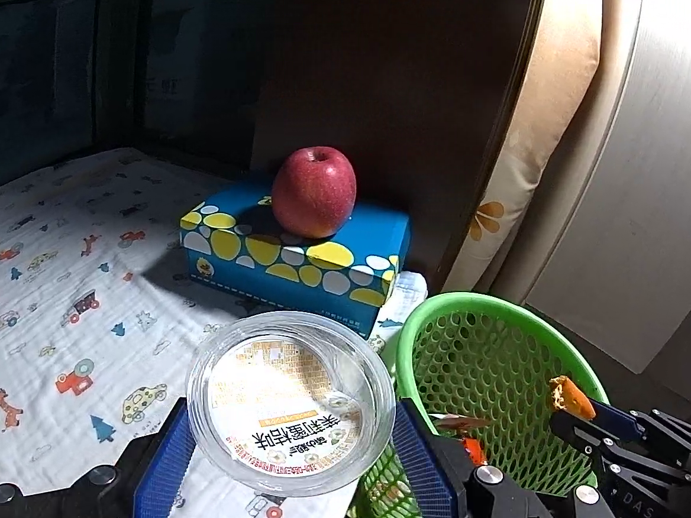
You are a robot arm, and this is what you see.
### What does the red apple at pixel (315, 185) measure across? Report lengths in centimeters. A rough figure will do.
My estimate is 8 centimeters.

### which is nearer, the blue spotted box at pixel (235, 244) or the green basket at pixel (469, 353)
The nearer one is the blue spotted box.

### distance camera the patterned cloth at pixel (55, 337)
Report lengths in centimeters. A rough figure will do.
32 centimeters.

